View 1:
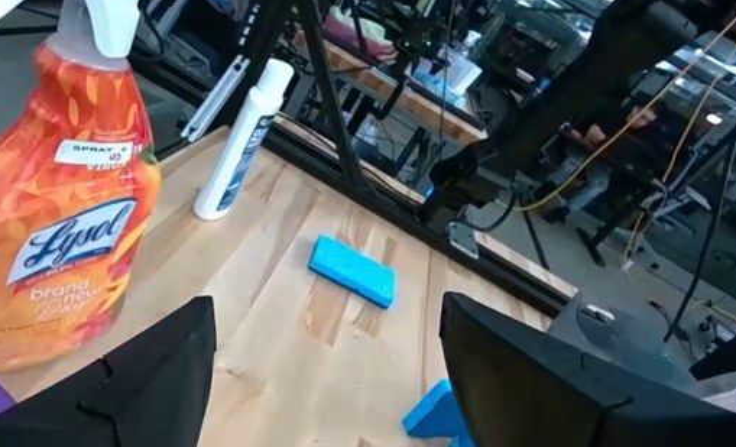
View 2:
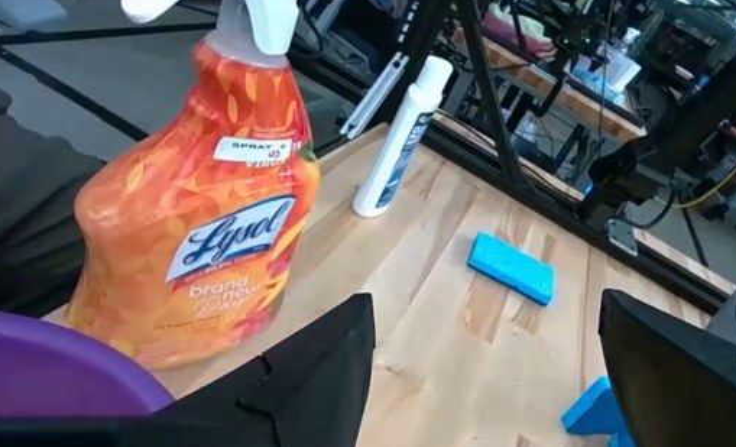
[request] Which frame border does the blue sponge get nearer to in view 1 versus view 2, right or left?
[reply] Left
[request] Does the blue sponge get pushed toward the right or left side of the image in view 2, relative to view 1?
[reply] Right
